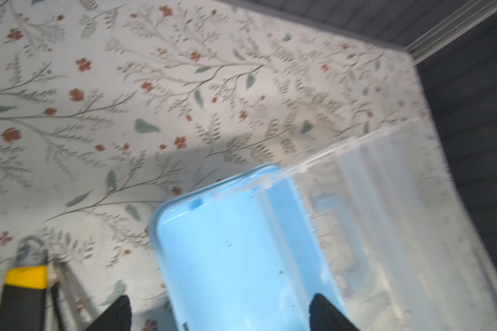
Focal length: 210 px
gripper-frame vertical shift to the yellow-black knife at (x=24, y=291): 7 centimeters down.
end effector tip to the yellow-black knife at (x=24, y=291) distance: 19 centimeters.
